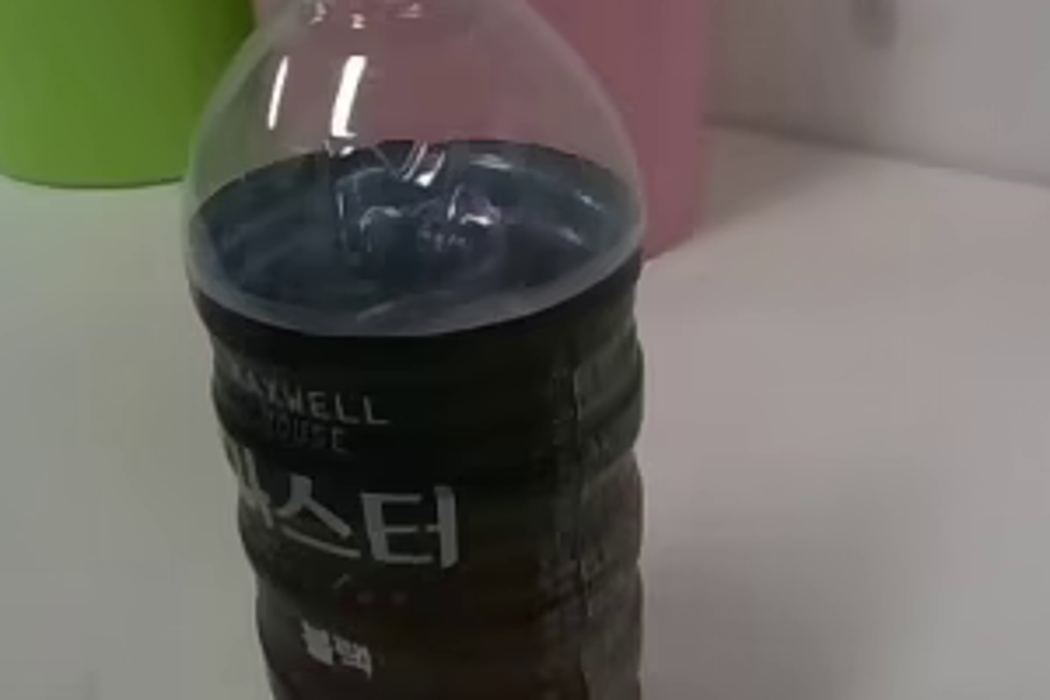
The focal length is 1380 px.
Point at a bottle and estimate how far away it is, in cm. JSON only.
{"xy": [421, 379], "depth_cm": 18.0}
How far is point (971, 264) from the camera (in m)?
0.43
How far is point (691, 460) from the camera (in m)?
0.35
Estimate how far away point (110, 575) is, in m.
0.33
